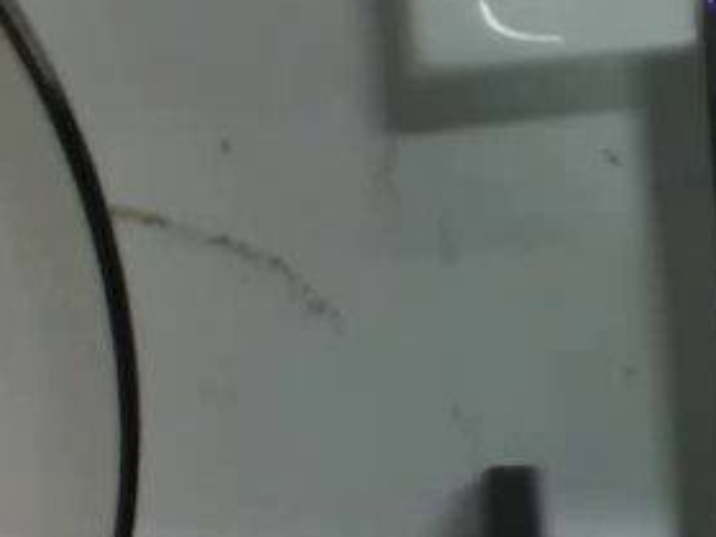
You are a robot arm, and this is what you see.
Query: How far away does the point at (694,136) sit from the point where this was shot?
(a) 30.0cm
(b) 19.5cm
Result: b
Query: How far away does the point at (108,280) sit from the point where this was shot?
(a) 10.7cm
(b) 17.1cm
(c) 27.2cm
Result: b
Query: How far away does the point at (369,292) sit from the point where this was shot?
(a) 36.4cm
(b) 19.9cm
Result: b
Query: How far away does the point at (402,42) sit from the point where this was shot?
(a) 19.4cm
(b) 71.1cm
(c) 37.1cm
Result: a
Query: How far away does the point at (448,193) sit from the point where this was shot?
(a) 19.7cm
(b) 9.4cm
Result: a
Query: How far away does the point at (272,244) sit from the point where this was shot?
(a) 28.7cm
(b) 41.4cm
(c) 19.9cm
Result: c
